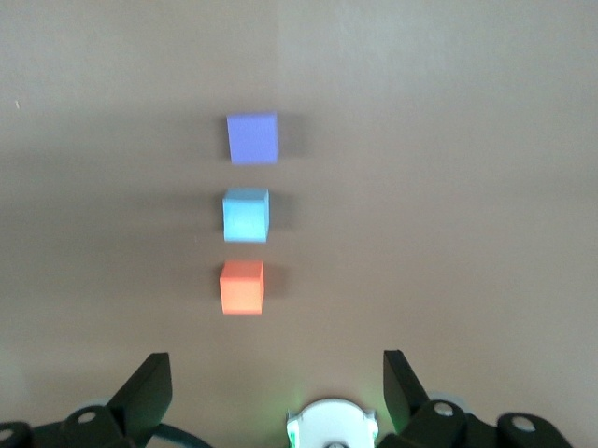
In this image, is the purple block at (251, 138) narrower than 120 mm? Return a boolean.
True
the orange block at (242, 287), width
A rough figure will do.
69 mm
Compute the depth of the blue block at (246, 213) in camera coordinates. A rough figure will do.
503 mm
